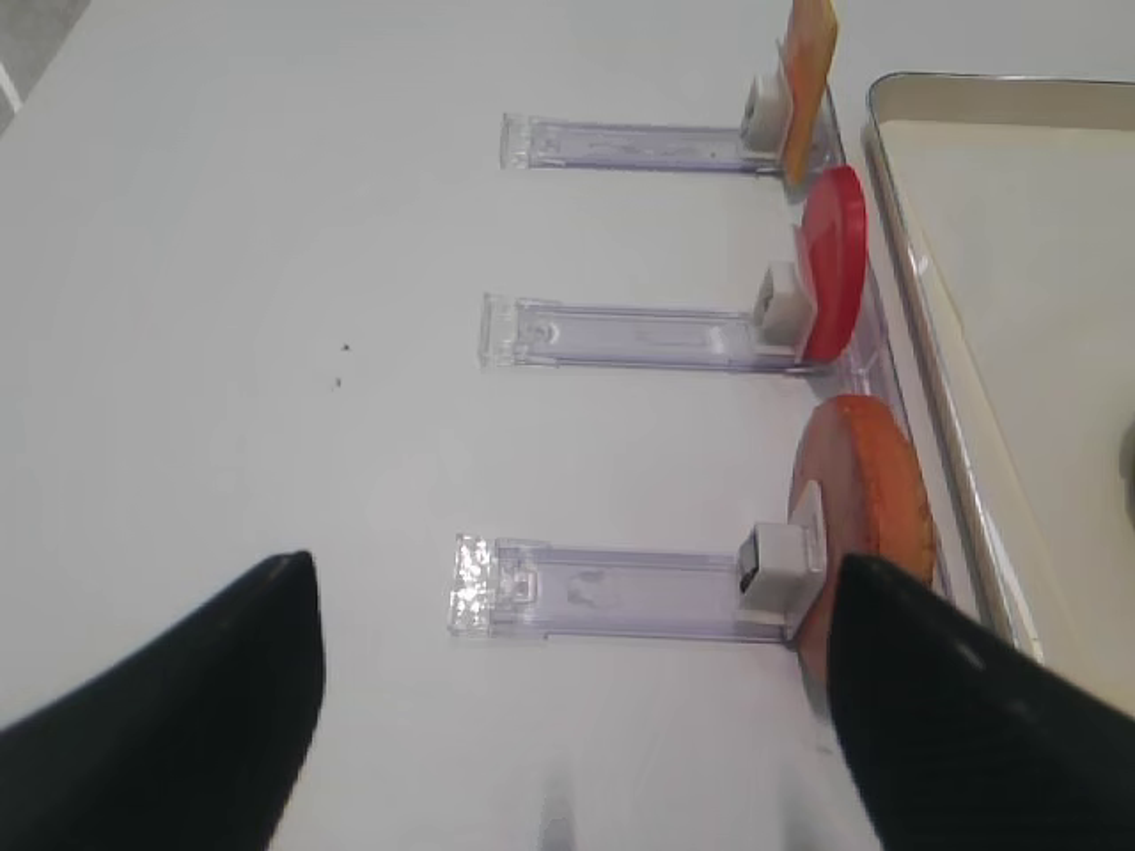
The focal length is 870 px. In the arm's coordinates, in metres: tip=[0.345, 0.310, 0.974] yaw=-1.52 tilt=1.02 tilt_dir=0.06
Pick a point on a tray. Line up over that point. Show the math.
Tray: at (1002, 176)
Going straight down, the gripper lands at: (577, 845)
Error right in the image ≈ 0.236 m
Error up in the image ≈ 0.322 m
Image right, in the arm's axes = (cos(yaw), sin(yaw)) = (cos(-1.52), sin(-1.52)) = (0.051, -0.999)
Image up, in the arm's axes = (-sin(yaw), cos(yaw)) = (0.999, 0.051)
Move = error right × image right + error up × image up = 0.236 × (0.051, -0.999) + 0.322 × (0.999, 0.051) = (0.334, -0.219) m
Goal = tip + move = (0.345, 0.310) + (0.334, -0.219) = (0.679, 0.091) m
Distance to move = √(0.334² + (-0.219)²) = 0.399 m
Lined up before the move (within 0.02 m)? 0.399 ≥ 0.02, so no
